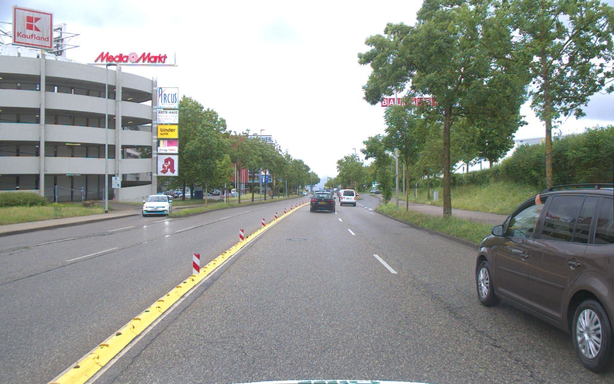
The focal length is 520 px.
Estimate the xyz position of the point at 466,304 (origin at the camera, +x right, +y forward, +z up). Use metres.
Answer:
(2.17, 7.25, -1.54)

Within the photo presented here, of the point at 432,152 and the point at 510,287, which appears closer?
the point at 510,287

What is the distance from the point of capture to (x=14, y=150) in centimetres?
5026

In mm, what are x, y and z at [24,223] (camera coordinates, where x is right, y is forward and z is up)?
(-14691, 26371, -1676)

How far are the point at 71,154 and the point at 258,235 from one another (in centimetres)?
4263

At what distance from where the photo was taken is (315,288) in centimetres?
822

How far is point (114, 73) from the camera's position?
52626 millimetres

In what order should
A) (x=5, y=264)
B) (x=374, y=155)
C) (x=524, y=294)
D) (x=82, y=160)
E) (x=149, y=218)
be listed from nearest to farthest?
(x=524, y=294) < (x=5, y=264) < (x=149, y=218) < (x=374, y=155) < (x=82, y=160)

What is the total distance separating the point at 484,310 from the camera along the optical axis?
22.5 feet

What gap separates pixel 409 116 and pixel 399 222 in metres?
6.74

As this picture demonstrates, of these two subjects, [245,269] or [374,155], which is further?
[374,155]

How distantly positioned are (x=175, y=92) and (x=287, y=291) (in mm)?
55860

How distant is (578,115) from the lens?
14.6 metres

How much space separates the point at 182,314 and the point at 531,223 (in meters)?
4.40

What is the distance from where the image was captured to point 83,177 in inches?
2137

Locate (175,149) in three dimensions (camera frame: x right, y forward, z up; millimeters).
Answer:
(-15871, 60025, 4300)

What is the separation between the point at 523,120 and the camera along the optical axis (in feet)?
73.0

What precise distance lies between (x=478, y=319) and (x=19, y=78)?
172 feet

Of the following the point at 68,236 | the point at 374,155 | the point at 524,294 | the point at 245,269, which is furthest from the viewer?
the point at 374,155

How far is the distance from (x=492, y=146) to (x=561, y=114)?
134ft

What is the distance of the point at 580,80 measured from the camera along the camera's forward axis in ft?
46.2

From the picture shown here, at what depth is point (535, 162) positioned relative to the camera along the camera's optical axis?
114 ft

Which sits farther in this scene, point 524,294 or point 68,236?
point 68,236
